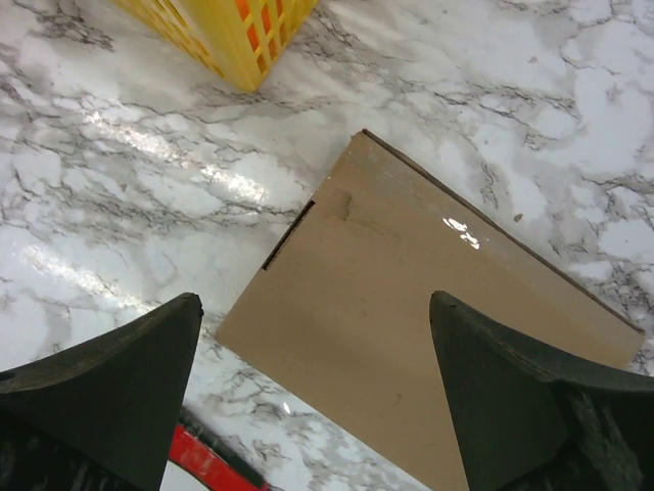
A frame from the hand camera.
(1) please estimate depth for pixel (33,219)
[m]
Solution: 0.342 metres.
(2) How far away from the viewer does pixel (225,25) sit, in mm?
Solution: 207 millimetres.
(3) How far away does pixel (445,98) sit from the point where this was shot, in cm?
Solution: 35.1 centimetres.
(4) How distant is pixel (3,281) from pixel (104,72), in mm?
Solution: 201 millimetres.
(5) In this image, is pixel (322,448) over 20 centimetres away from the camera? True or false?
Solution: True.
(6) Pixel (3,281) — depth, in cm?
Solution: 34.2 centimetres.
